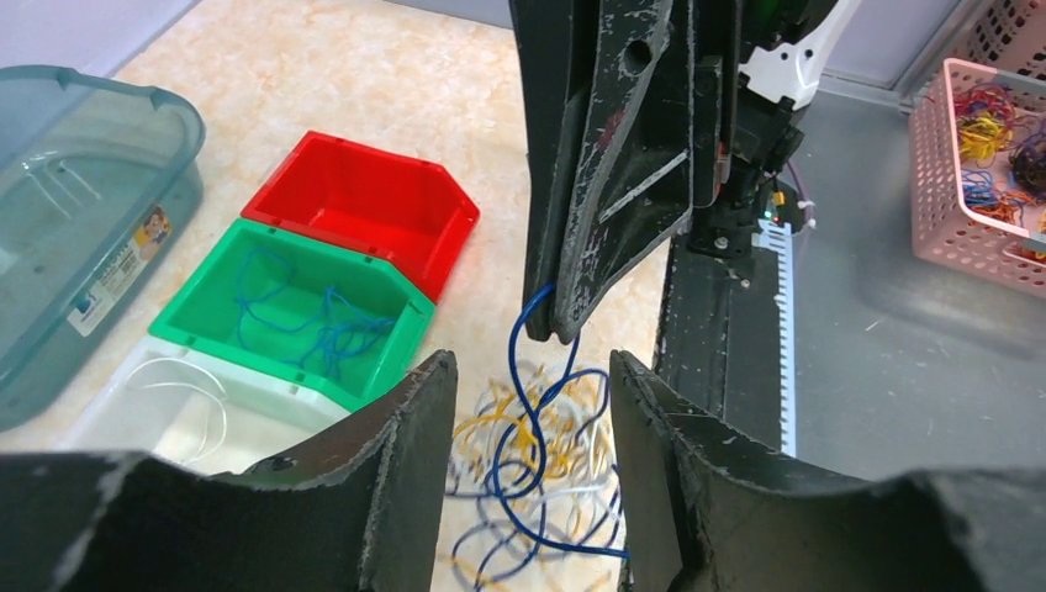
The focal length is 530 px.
Operator: What's the camera depth reading for the labelled teal container at (99, 136)? Reply in plain English.
Robot: The range from the camera to the labelled teal container at (99, 136) is 56 centimeters.
Operator: how long the green plastic bin at (270, 268) in real life
Reply in plain English.
Robot: At full length, the green plastic bin at (270, 268) measures close to 18 centimeters.
Operator: Along the viewing direction, how far away is the green plastic bin at (270, 268)? Reply in plain English.
Robot: The green plastic bin at (270, 268) sits 48 centimeters from the camera.
